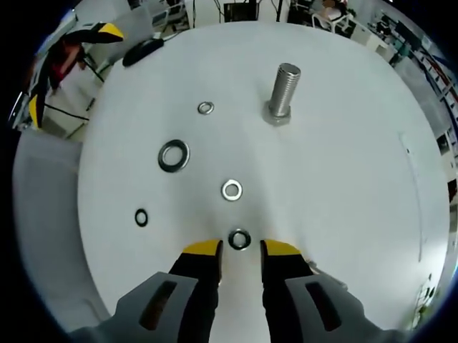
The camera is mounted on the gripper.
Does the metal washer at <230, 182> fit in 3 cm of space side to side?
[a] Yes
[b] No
a
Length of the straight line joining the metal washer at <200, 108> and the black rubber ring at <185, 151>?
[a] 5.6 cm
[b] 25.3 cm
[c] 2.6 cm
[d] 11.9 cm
a
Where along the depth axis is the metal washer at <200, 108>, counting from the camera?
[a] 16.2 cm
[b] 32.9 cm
a
